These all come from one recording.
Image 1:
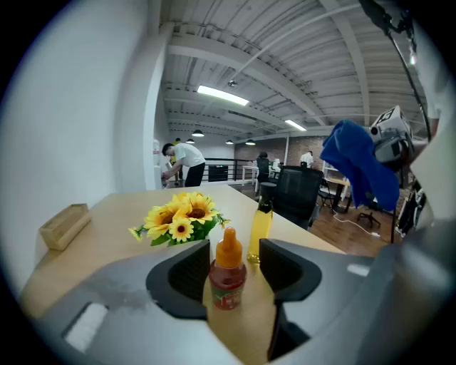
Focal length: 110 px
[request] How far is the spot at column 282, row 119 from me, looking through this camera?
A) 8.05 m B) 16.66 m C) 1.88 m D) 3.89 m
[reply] D
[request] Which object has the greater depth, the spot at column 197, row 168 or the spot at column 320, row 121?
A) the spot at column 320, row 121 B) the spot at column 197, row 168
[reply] A
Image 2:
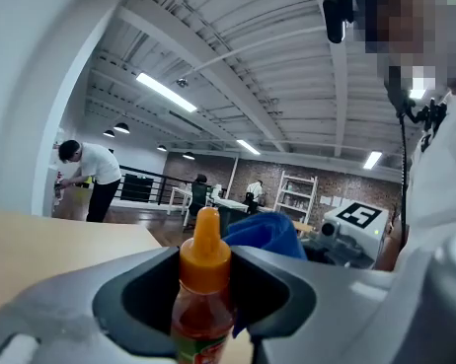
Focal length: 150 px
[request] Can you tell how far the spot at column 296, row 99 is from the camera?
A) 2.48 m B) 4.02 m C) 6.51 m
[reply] A
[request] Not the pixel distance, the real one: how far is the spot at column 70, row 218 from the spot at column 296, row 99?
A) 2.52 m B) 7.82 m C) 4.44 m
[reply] C
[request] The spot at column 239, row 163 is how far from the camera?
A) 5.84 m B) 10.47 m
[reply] A
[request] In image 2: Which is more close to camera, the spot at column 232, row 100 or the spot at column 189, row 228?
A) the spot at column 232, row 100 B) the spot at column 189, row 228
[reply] A
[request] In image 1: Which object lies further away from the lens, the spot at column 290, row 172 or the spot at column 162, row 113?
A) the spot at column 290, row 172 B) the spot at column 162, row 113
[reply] B
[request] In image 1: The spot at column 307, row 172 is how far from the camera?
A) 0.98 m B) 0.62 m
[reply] A
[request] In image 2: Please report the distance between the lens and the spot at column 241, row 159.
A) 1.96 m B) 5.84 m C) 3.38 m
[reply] B
